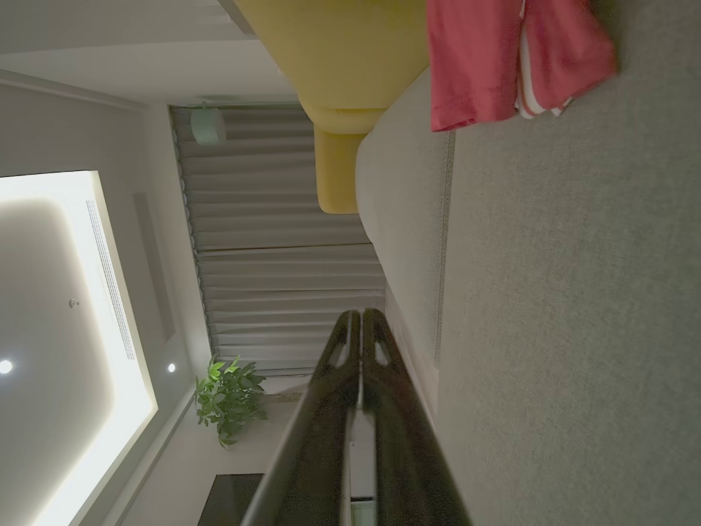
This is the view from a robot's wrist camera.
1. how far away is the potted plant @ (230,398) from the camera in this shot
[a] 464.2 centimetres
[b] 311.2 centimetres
[b] 311.2 centimetres
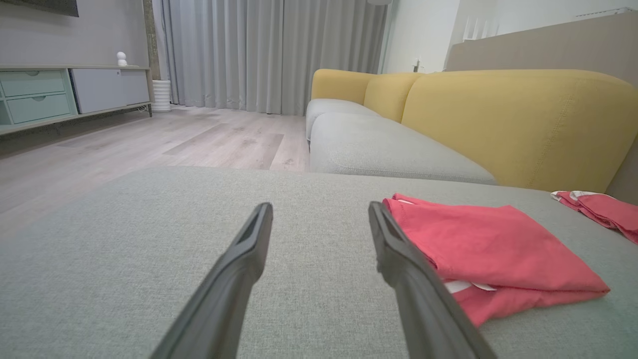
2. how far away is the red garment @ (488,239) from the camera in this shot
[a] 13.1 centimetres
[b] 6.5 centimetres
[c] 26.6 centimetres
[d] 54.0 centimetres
[c] 26.6 centimetres
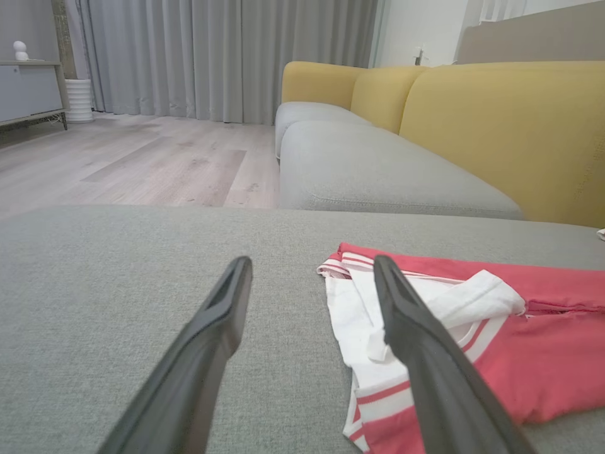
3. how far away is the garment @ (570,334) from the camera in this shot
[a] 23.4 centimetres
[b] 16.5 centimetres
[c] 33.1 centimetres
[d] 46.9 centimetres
[a] 23.4 centimetres
